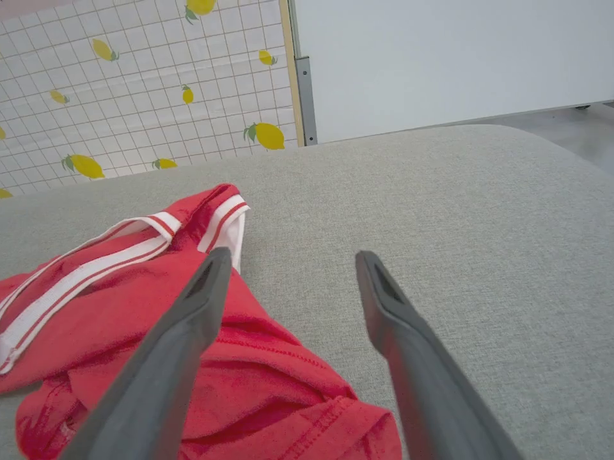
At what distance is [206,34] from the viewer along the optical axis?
0.763m

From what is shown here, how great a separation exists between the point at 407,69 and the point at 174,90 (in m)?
0.724

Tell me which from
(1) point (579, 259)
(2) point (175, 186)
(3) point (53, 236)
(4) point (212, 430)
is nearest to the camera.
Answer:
(4) point (212, 430)

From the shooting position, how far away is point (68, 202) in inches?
15.49

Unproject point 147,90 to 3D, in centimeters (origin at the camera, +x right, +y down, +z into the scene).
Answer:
(-43.6, -38.3, 82.4)

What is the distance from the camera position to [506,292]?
8.89 inches

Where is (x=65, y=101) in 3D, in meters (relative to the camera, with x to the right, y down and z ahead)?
(-0.671, -0.360, 0.811)

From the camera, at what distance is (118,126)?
2.856 feet

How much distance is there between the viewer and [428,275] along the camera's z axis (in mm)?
237

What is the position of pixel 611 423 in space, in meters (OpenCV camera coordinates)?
(0.152, 0.097, 0.161)

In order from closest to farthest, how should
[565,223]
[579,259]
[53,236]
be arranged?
[579,259] → [565,223] → [53,236]

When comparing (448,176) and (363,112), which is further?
(363,112)

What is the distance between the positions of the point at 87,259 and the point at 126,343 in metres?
0.089

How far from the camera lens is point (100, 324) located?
0.177 m

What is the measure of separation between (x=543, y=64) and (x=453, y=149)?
100.6cm

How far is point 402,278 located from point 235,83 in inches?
31.07

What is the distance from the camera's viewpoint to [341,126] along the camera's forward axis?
112.9 centimetres

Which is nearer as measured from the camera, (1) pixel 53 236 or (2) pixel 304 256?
(2) pixel 304 256

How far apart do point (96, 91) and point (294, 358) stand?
97.2 cm

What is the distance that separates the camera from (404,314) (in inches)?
3.10

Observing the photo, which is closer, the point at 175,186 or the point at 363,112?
the point at 175,186

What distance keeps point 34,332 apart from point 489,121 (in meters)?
1.381

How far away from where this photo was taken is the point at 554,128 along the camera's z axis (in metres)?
1.175
